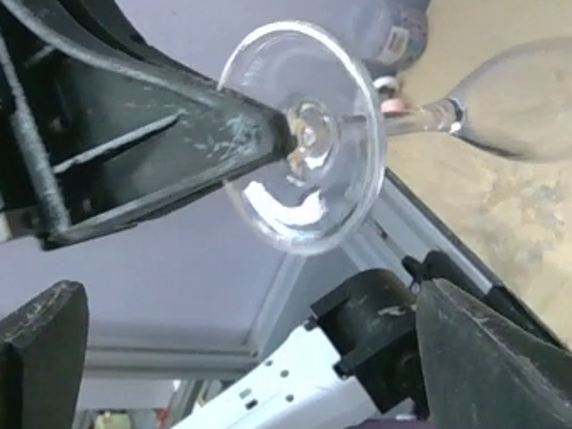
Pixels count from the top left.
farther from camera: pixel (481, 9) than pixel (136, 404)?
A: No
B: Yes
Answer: A
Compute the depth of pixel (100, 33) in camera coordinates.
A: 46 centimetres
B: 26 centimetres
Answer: B
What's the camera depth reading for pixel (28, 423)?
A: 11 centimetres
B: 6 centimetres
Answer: A
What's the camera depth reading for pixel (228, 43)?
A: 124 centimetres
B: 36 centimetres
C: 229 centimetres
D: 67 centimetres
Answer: D
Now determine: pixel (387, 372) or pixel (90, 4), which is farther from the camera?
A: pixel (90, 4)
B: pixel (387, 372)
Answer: B
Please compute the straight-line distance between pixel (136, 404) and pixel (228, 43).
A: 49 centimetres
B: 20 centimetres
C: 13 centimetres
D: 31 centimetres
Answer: A
